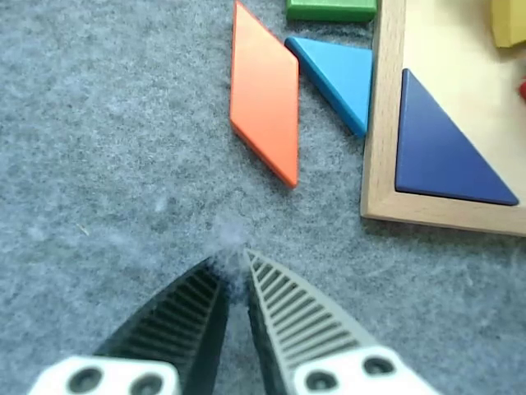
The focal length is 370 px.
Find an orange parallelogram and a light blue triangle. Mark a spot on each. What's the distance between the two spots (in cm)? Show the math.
Orange parallelogram: pixel (265, 90), depth ≈ 13.6 cm
Light blue triangle: pixel (341, 73), depth ≈ 13.9 cm
Gap in the image plane ≈ 2.9 cm
Depth gap = 13.9 − 13.6 = 0.3 cm
Distance = √(gap in the image plane² + depth gap²) = √(2.9² + 0.3²) = 2.9 cm
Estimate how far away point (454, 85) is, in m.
0.147
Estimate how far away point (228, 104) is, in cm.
14.5
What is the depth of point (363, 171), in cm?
14.0
